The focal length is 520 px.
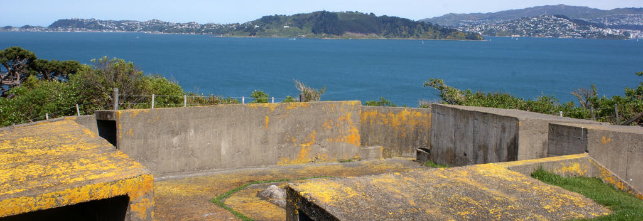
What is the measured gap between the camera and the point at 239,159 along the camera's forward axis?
12.0 metres

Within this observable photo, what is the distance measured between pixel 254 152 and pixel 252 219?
4.29m

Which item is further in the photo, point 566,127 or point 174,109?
point 174,109

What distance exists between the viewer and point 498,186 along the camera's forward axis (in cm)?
570

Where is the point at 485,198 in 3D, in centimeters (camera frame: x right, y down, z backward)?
(166, 89, -524)

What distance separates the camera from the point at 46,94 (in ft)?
56.0

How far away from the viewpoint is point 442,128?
480 inches

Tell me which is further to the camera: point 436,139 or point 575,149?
point 436,139

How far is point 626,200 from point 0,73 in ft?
109

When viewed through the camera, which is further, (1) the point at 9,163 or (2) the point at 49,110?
(2) the point at 49,110

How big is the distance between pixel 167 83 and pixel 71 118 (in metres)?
8.81

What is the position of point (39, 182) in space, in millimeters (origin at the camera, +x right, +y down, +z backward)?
(-2515, 642, -4613)

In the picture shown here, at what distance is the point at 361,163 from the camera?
13.0 meters

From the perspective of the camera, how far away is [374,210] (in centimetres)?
479

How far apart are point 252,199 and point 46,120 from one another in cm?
408

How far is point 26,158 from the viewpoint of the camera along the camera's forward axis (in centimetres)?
553

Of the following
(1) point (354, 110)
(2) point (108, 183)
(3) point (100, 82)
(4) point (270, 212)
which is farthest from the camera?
(3) point (100, 82)

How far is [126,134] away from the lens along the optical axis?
1059cm

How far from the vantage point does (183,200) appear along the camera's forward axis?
29.5 ft

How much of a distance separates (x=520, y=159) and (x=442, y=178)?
13.6 ft

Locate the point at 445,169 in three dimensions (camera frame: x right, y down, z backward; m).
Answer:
(1.52, 0.73, -6.32)

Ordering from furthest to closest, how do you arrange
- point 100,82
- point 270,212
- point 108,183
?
1. point 100,82
2. point 270,212
3. point 108,183

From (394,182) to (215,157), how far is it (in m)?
6.88
